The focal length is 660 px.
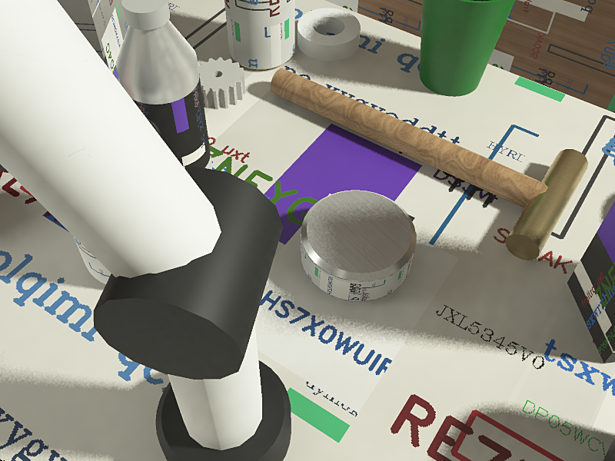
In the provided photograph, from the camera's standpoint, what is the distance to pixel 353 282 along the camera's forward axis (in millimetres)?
461

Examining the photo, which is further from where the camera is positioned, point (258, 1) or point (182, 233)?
point (258, 1)

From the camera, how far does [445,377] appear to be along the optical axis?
44.9 centimetres

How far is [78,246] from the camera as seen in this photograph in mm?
464

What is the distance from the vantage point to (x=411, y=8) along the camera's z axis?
0.936 metres

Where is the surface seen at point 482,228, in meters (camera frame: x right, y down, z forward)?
(0.141, -0.002, 0.530)

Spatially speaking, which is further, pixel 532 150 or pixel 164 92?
pixel 532 150

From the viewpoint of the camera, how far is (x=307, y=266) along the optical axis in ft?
1.586

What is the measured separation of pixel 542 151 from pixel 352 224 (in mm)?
212

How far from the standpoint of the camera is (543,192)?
52.2cm

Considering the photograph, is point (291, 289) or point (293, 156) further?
point (293, 156)

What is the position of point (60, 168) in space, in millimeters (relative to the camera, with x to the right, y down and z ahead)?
(-78, -20, 208)

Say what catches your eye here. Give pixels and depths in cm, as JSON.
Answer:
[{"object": "can", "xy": [357, 245], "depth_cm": 47.4}, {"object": "gear", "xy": [221, 82], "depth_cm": 60.5}, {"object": "bottle", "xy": [164, 80], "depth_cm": 46.0}]

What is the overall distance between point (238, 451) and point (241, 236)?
17.1 cm

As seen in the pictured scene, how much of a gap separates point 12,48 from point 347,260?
31.1 centimetres

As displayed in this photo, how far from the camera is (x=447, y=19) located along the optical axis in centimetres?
55.9

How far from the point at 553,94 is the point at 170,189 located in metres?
0.504

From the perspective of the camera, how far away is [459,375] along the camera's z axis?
45.0 cm
